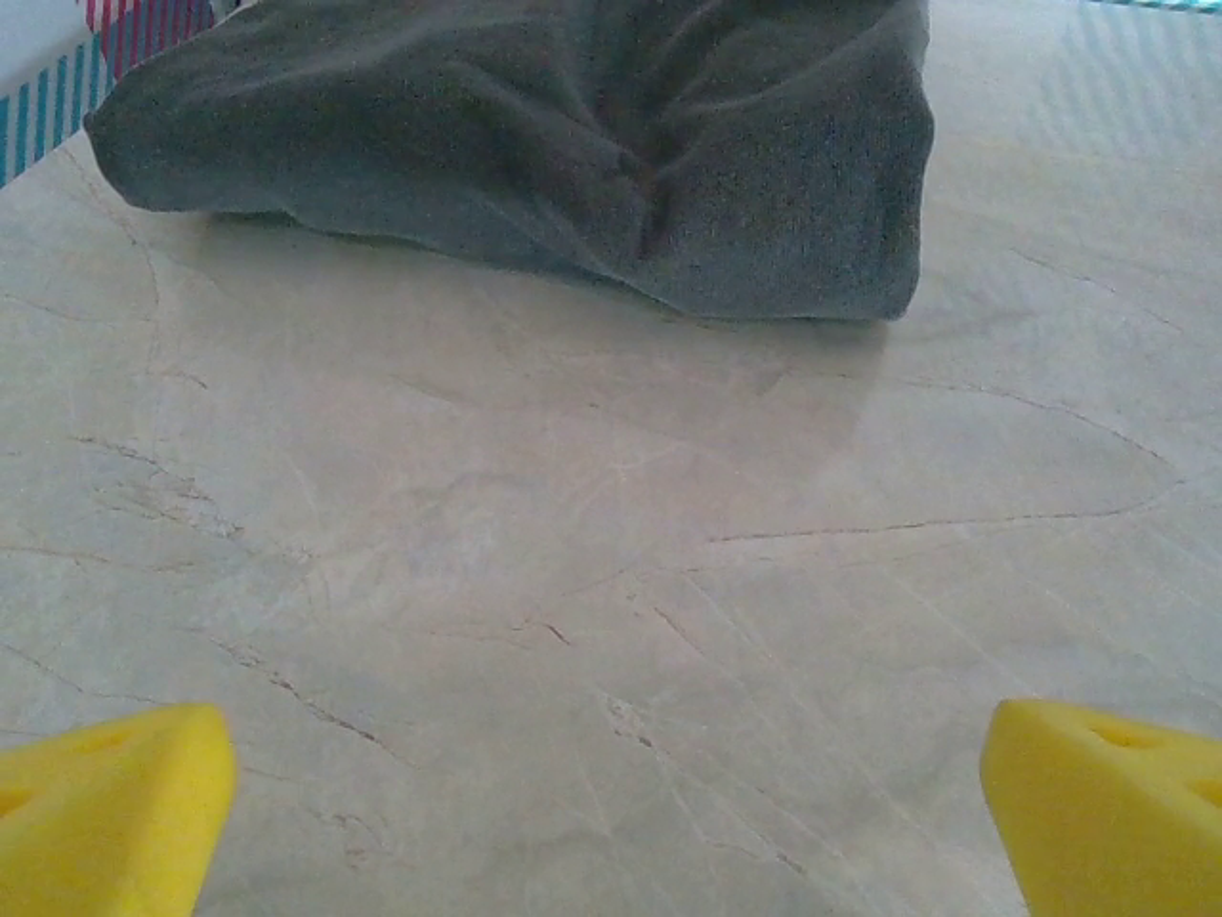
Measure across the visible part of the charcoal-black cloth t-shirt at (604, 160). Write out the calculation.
Real span ≈ 21.1 cm
Edges: (98, 160), (927, 160)
Span in pixels = 927 - 98 = 829 px
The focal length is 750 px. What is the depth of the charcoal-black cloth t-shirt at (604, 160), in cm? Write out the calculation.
Depth = focal length * real span / span in pixels = 750 * 21.1 / 829 = 19.1 cm
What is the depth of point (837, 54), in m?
0.190
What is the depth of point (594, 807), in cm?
13.4
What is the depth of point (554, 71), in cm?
19.4
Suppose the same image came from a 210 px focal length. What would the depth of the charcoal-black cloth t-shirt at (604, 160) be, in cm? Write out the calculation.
Depth = focal length * real span / span in pixels = 210 * 21.1 / 829 = 5.3 cm
